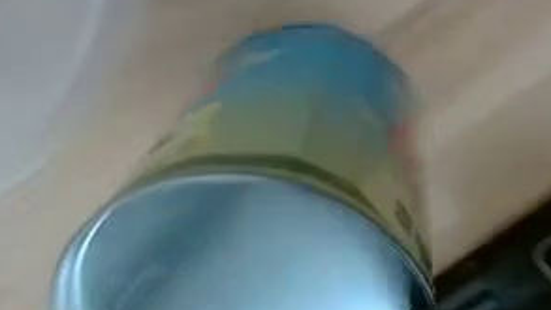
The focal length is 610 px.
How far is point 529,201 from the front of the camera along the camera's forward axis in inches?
8.93

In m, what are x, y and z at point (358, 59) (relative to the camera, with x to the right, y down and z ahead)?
(0.025, -0.029, 0.186)

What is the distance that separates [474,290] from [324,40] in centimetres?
11.5

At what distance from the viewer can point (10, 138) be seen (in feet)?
0.618

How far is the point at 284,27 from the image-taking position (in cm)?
18.9

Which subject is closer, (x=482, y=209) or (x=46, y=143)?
(x=46, y=143)

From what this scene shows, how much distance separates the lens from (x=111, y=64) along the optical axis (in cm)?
18.7

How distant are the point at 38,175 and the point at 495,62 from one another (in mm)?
149

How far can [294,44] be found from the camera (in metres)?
0.185

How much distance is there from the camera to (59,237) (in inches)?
8.08

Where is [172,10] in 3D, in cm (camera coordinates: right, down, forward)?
(-2.8, -4.0, 18.4)

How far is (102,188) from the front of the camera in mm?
201

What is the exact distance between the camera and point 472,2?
19.4 centimetres

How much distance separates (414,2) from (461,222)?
0.279 feet

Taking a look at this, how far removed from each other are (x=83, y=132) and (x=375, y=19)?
0.094 m

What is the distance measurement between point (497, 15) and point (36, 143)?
0.483 ft

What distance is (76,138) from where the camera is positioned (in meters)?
0.194

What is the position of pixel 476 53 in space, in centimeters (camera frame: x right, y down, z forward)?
(6.7, -3.4, 20.0)

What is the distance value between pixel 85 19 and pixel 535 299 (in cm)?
17.4
